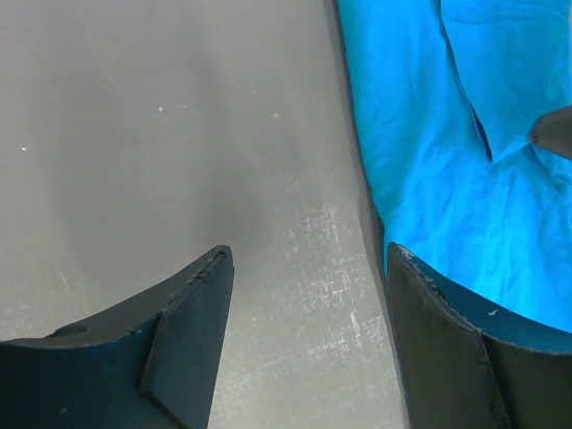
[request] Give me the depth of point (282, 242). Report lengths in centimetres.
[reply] 20.9
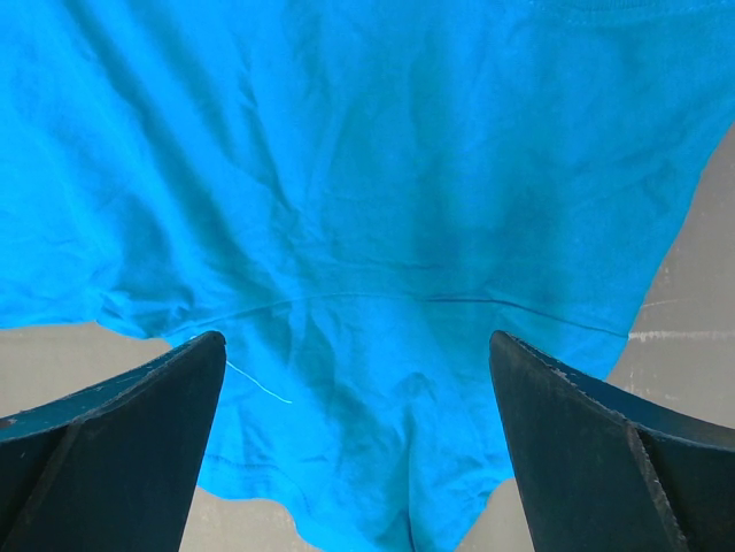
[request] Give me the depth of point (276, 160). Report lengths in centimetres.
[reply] 18.9
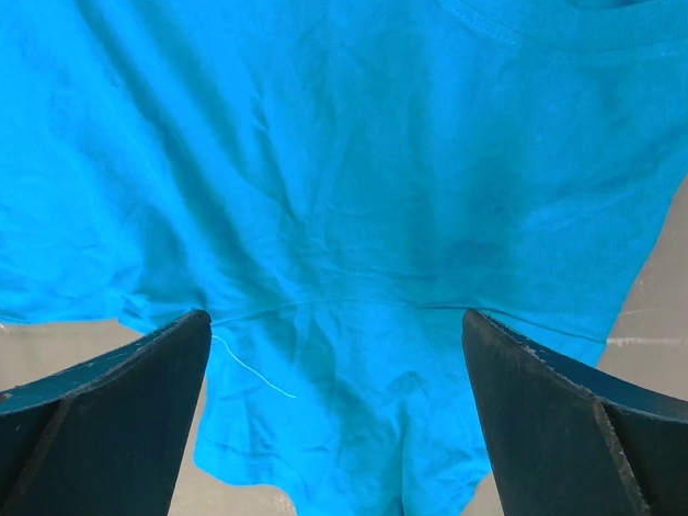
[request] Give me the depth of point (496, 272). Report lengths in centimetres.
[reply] 18.3
